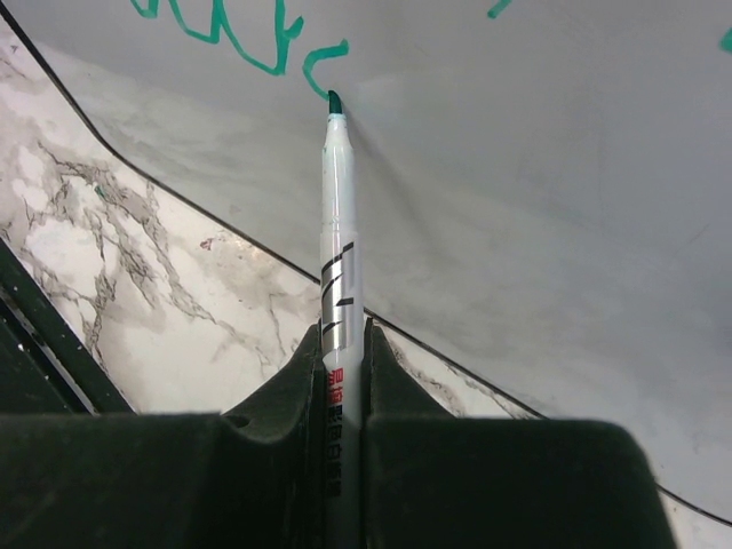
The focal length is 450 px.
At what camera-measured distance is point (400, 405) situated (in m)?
0.083

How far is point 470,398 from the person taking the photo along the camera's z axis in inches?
10.44

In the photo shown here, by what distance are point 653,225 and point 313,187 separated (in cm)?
19.3

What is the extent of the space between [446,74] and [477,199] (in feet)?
0.235

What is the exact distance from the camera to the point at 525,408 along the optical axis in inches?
10.38

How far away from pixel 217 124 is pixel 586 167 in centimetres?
21.5

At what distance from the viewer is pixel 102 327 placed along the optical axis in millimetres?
286

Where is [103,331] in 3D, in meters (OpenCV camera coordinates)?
(-0.171, 0.035, 0.286)

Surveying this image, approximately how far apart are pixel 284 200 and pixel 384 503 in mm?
250

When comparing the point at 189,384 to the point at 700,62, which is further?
the point at 189,384

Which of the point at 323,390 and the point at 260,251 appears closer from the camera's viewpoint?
the point at 323,390

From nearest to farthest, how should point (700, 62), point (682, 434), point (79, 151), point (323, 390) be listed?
point (323, 390) → point (700, 62) → point (682, 434) → point (79, 151)

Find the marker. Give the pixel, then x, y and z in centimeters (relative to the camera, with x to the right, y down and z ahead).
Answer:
(337, 241), at (-0.7, -0.8, 10.4)

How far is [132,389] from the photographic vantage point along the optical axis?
28.7 centimetres

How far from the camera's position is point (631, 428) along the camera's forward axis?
257 mm

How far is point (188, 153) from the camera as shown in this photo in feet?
0.889

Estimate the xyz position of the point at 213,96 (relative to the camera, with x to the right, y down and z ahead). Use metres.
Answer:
(-0.093, -0.108, 0.267)

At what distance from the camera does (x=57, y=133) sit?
279 mm
